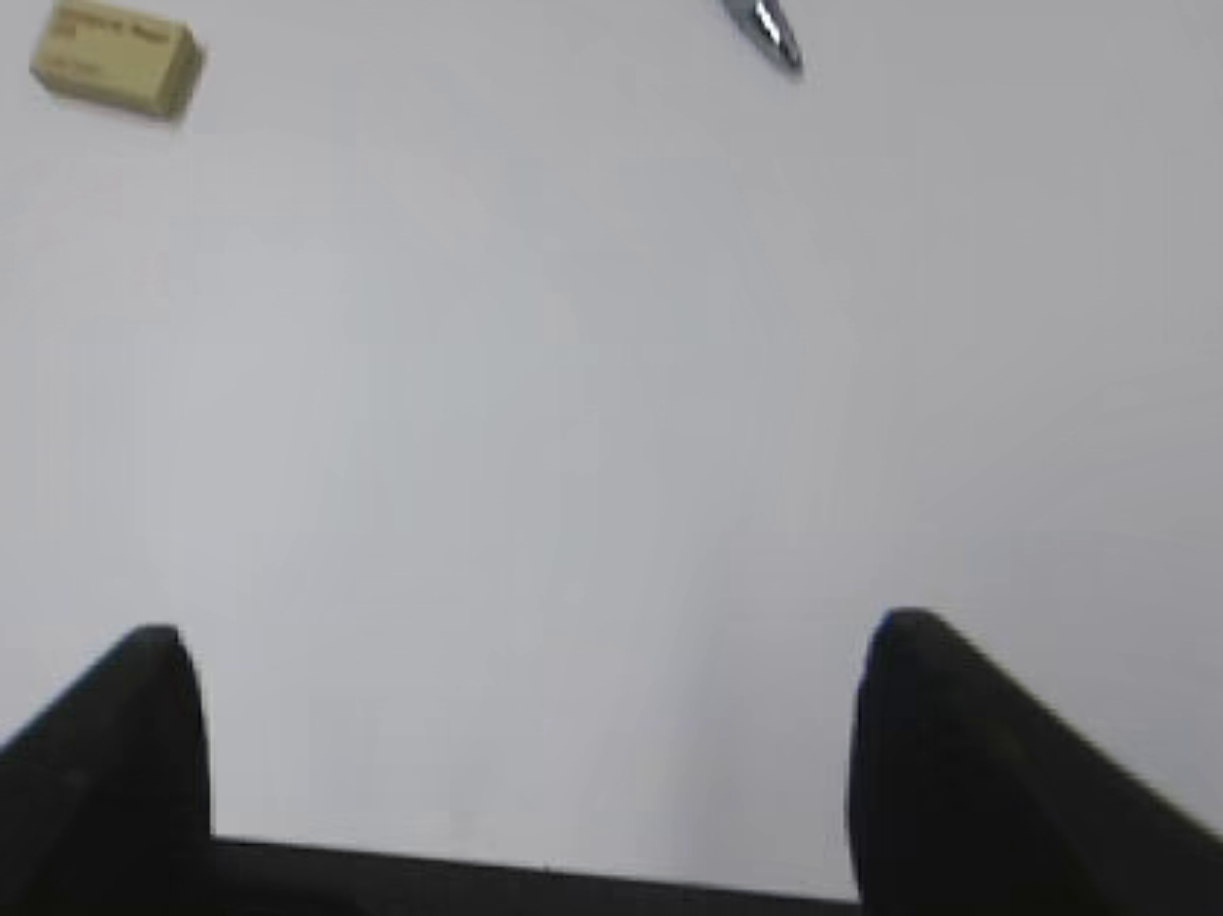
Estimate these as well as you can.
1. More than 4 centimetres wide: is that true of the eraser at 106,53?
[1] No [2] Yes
[1]
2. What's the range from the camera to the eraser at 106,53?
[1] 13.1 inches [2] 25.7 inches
[1]
